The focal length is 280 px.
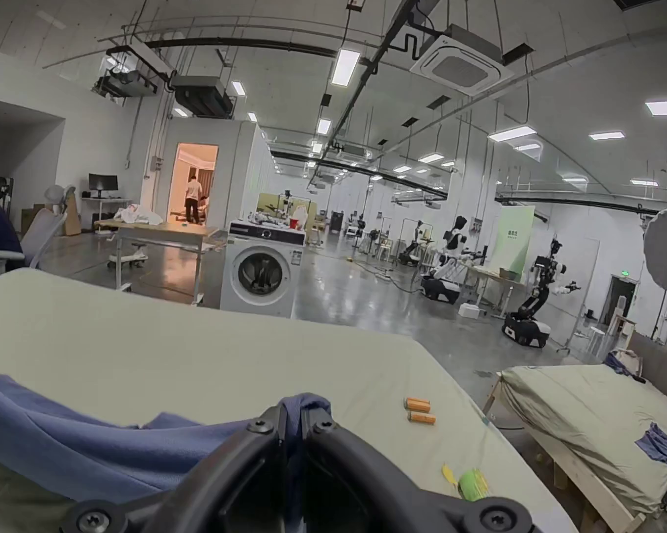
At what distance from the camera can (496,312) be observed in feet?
15.766

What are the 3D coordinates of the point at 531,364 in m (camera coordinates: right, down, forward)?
(2.351, 1.071, 2.630)

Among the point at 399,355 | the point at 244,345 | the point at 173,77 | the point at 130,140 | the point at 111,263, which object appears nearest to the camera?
the point at 244,345

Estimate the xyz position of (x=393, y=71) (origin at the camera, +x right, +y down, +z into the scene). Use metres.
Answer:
(1.687, -5.062, 6.101)

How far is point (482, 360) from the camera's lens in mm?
2529

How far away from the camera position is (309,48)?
368.0 cm

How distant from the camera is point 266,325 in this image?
993 mm

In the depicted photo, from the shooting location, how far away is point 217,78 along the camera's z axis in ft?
15.229

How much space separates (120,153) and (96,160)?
0.859 metres

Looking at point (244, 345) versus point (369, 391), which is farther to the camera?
point (244, 345)

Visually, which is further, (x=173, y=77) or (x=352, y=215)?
(x=352, y=215)

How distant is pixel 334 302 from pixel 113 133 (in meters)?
6.333

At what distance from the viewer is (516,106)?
5683 mm

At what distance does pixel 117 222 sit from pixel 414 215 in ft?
25.616

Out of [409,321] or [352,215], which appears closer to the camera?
[409,321]

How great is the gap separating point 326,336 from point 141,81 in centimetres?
687.4

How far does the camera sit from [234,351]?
29.79 inches

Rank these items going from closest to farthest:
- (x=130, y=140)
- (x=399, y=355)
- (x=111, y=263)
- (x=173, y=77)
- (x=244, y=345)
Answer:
(x=244, y=345) < (x=399, y=355) < (x=111, y=263) < (x=173, y=77) < (x=130, y=140)

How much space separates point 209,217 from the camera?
6.551 meters

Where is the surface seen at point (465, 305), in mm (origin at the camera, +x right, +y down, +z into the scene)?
(2114, 583, 4151)

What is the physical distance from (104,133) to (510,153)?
1162.1cm

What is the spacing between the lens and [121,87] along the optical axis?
13.479 ft

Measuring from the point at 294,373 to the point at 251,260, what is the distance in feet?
5.197
